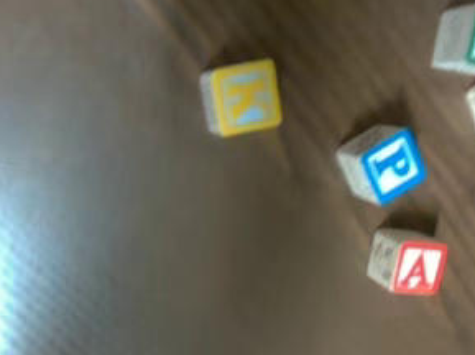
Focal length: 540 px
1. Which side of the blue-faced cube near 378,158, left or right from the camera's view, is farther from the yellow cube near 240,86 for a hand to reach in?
right
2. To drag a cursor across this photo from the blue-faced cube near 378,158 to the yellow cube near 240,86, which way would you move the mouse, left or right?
left
